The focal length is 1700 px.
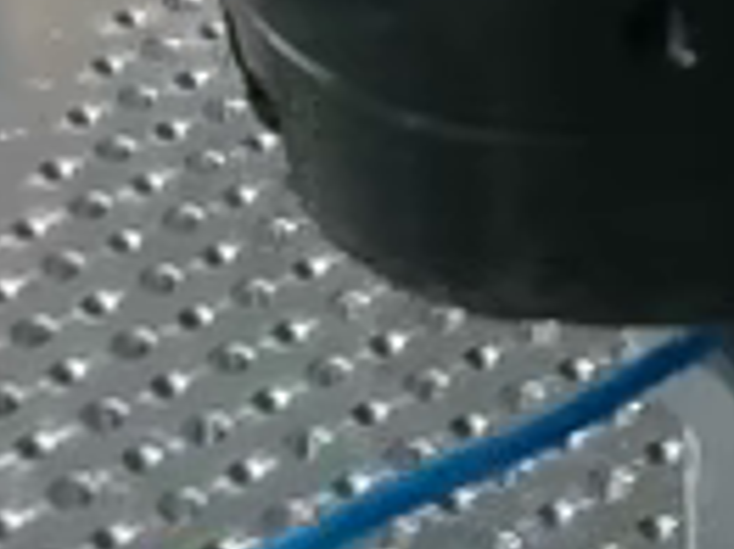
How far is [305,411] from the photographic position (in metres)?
0.347

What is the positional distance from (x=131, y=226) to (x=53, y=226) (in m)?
0.017

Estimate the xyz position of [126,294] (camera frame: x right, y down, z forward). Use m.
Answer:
(-0.050, 0.005, 0.372)

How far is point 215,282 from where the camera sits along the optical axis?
0.375m

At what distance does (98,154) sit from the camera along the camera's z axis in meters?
0.408

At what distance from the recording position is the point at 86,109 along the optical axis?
41.9 centimetres

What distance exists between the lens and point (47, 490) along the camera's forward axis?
0.332 metres

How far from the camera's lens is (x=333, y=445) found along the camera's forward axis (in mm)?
341

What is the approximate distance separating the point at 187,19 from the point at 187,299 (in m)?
0.102

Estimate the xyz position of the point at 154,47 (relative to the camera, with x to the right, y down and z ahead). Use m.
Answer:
(-0.051, -0.055, 0.439)

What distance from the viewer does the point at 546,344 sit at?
36.2 centimetres

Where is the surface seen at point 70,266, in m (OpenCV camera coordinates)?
(-0.063, -0.001, 0.381)

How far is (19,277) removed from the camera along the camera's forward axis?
1.232 ft

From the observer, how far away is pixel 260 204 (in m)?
0.394
